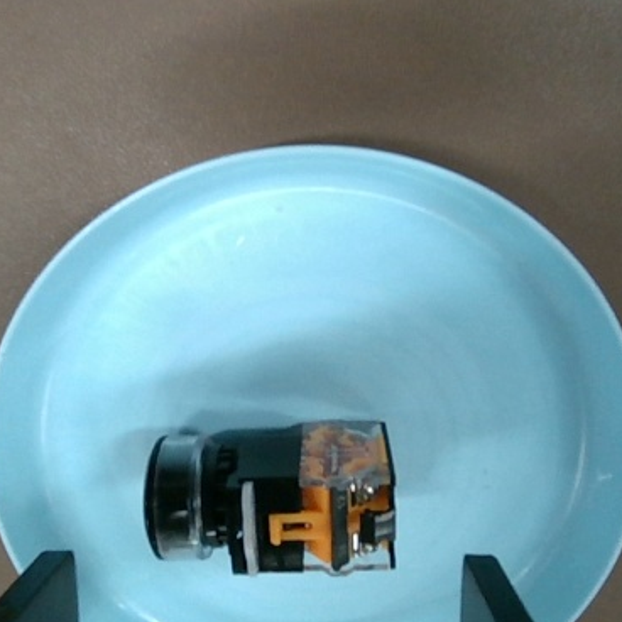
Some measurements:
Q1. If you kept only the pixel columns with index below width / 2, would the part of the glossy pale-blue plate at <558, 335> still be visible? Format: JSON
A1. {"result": "no"}

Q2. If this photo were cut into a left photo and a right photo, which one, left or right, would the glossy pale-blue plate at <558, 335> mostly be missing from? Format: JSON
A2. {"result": "left"}

